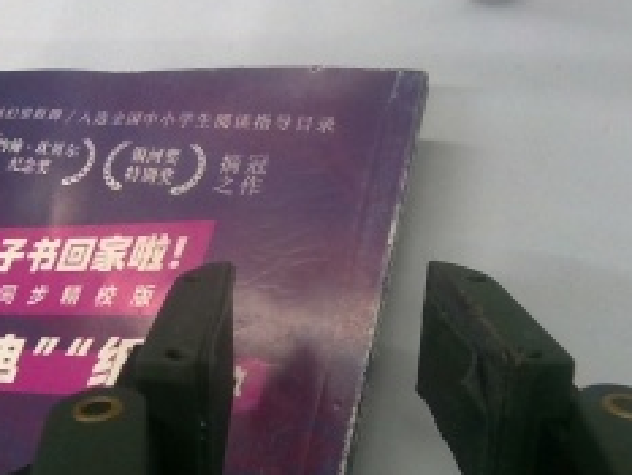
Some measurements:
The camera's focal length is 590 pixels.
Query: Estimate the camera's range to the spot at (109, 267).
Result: 13.6 cm
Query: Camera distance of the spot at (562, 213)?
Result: 13.4 cm
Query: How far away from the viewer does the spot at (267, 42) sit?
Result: 17.8 cm
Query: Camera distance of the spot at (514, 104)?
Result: 14.9 cm
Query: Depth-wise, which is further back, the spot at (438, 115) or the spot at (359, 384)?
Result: The spot at (438, 115)
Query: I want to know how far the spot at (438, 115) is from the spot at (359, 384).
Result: 7.5 cm
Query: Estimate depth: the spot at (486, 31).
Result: 16.1 cm
